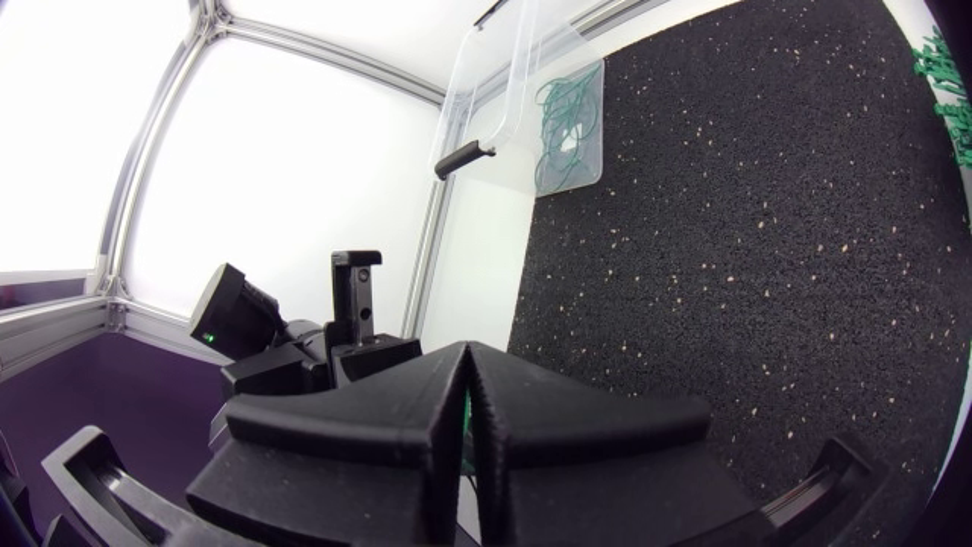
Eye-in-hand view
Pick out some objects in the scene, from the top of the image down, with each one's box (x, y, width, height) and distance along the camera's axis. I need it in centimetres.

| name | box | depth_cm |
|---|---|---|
| clear plastic container | [430, 0, 173, 196] | 53.7 |
| clear plastic container | [535, 61, 69, 135] | 43.0 |
| green string | [535, 62, 66, 132] | 42.7 |

